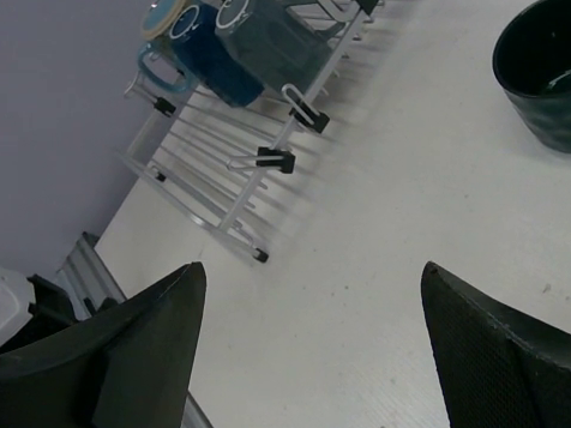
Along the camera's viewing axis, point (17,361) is 0.073 m out.
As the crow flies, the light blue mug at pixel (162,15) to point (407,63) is 0.300 m.
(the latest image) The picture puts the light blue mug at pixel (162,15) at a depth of 0.572 m.
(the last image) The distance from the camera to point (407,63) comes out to 0.498 m.
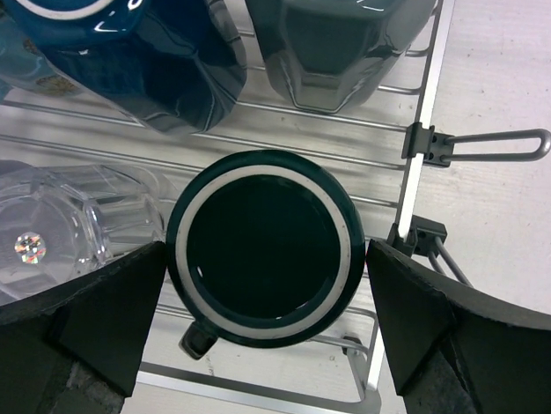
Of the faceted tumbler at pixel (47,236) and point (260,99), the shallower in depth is the faceted tumbler at pixel (47,236).
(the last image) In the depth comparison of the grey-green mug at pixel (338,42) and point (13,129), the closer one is the grey-green mug at pixel (338,42).
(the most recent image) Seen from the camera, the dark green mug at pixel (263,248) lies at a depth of 0.138 m.
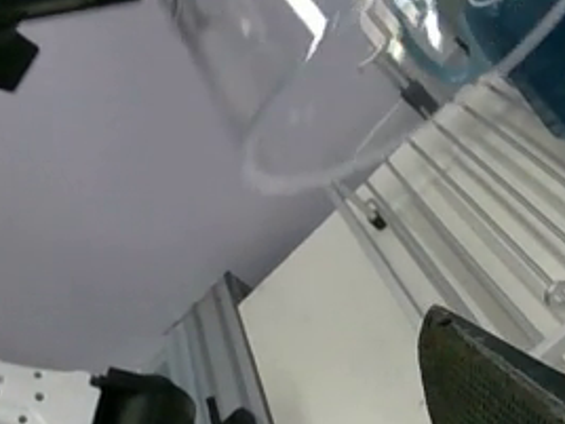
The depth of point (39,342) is 0.830 m.
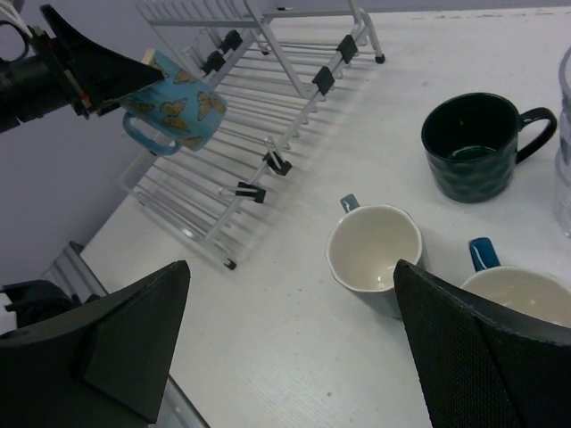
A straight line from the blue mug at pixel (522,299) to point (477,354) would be 0.191 m long.
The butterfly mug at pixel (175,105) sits 0.434 m from the camera.
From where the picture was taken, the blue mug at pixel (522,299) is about 0.237 m away.
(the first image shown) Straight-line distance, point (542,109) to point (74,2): 0.650 m.
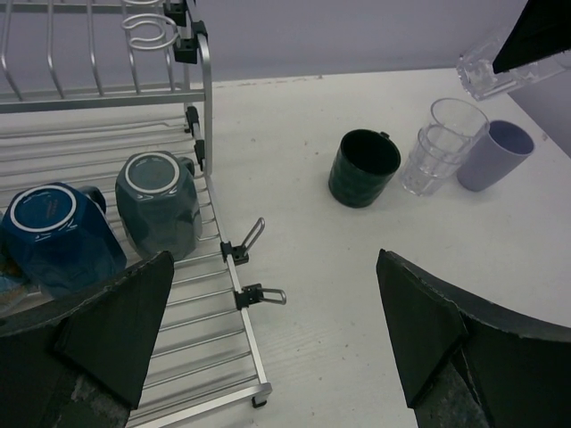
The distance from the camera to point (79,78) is 0.598 m.
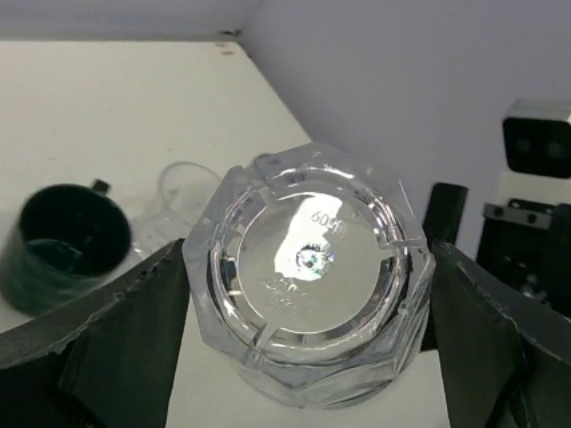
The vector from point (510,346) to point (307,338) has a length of 0.078 m.
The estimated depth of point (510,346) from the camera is 0.080 m.
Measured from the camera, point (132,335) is 0.110 m away.
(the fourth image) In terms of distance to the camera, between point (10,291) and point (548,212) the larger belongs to point (10,291).
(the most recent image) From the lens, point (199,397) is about 0.507 m away.
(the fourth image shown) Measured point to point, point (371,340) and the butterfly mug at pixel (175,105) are 0.358 m apart.
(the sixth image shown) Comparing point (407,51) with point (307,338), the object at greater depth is point (407,51).
